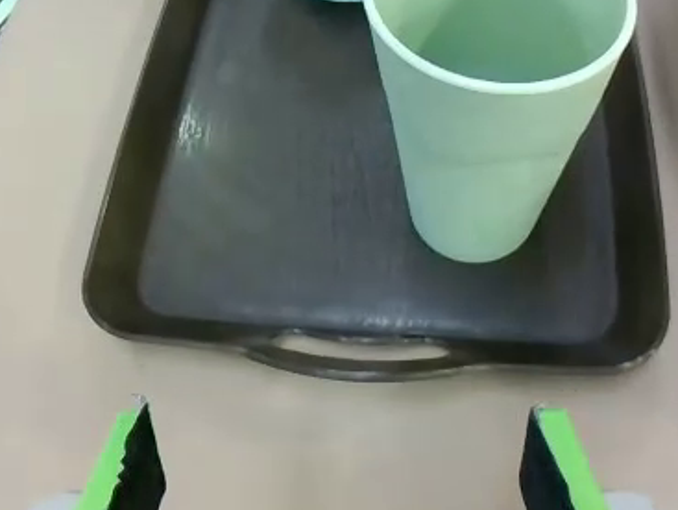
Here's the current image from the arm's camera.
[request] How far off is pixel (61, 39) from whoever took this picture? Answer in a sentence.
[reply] From where the picture was taken, pixel (61, 39) is about 436 millimeters away.
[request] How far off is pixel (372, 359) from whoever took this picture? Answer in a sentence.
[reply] From where the picture was taken, pixel (372, 359) is about 313 millimeters away.
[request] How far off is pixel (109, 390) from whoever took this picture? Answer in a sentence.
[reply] From where the picture was taken, pixel (109, 390) is about 328 millimeters away.
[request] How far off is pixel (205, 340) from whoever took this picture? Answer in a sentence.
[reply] From where the picture was taken, pixel (205, 340) is about 312 millimeters away.
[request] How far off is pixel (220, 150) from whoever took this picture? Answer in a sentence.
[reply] From where the picture was taken, pixel (220, 150) is about 370 millimeters away.
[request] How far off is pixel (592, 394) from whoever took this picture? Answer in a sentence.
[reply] From where the picture was taken, pixel (592, 394) is about 294 millimeters away.
